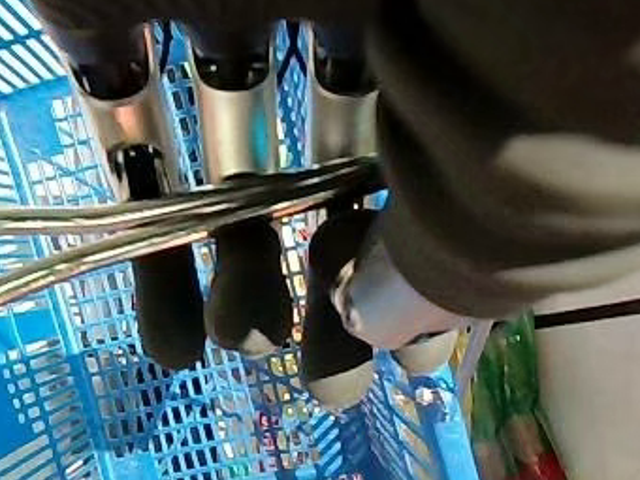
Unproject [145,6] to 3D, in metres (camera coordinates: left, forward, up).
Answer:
(0.022, 0.080, 0.029)

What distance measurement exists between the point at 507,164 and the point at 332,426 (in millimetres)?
412

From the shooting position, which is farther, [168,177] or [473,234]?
[168,177]

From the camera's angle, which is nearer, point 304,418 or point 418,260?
point 418,260

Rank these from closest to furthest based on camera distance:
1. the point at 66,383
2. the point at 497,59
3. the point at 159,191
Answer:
the point at 497,59 → the point at 159,191 → the point at 66,383

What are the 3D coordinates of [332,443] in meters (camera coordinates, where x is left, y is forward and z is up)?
(-0.011, 0.447, -0.159)

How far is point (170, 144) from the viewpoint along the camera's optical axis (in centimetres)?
13.0

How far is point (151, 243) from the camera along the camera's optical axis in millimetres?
118

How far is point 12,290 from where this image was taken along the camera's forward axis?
0.119 m

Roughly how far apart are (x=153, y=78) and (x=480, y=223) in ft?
0.253

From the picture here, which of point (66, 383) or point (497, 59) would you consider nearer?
point (497, 59)

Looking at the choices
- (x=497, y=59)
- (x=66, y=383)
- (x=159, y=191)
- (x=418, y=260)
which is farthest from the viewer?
(x=66, y=383)

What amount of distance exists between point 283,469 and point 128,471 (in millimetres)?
128

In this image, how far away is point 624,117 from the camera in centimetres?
5.7

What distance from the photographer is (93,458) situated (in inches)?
17.14

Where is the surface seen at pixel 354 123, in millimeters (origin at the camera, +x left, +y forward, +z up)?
(-7, 130, 23)

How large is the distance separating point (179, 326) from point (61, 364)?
0.341m

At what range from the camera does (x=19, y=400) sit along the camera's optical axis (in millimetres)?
353

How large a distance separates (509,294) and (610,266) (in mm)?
12

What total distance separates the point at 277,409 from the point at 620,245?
41.0 cm

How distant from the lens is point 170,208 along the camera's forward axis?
0.119 meters

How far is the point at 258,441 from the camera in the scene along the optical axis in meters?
0.422

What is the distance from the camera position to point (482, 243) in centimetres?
7.3
